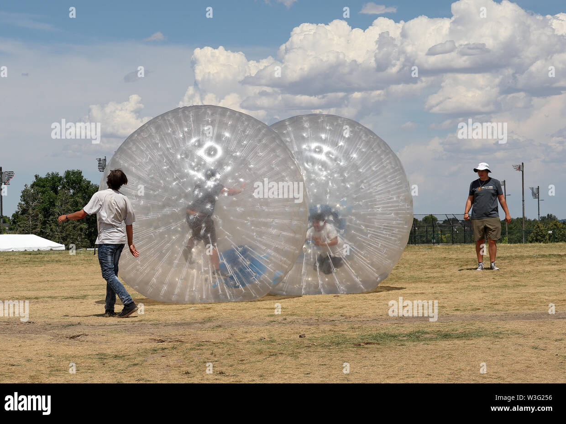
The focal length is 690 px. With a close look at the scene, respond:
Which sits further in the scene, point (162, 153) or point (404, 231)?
point (404, 231)

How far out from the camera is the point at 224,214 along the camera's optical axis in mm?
9058

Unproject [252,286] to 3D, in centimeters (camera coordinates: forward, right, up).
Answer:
(947, -43, -104)

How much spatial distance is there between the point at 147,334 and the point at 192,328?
1.82 ft

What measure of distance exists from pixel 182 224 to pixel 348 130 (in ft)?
11.3

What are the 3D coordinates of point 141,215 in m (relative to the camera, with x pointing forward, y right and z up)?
(9.20, -1.90, -0.05)

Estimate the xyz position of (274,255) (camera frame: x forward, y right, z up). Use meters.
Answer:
(9.30, -0.12, -0.58)

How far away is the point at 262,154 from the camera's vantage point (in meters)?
9.44

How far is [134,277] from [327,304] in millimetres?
2727

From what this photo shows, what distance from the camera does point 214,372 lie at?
216 inches

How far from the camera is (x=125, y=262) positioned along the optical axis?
9431 millimetres

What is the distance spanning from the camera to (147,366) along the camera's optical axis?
5758mm

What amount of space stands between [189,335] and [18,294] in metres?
6.54

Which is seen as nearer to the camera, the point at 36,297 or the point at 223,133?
the point at 223,133

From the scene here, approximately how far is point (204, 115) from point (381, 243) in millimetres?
3431

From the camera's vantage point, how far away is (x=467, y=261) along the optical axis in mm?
17500

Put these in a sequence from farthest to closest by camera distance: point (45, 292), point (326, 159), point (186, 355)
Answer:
point (45, 292) → point (326, 159) → point (186, 355)

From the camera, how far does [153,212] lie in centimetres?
914

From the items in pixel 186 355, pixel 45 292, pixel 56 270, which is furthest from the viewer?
pixel 56 270

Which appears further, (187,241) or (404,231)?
(404,231)

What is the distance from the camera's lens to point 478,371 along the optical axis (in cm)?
532

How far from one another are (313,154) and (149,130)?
8.60ft

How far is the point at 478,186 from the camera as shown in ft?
47.5
